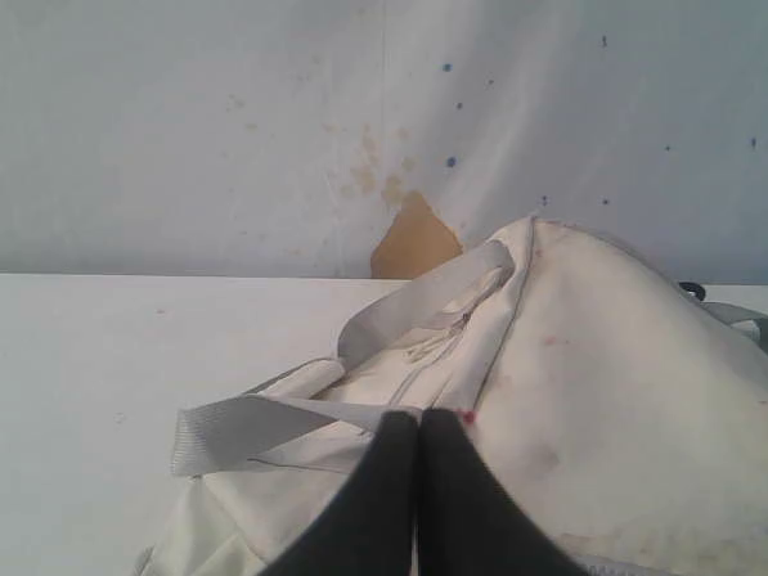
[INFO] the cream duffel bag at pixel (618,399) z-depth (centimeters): 36.6
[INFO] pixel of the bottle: no bottle visible
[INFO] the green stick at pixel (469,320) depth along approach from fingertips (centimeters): no green stick visible
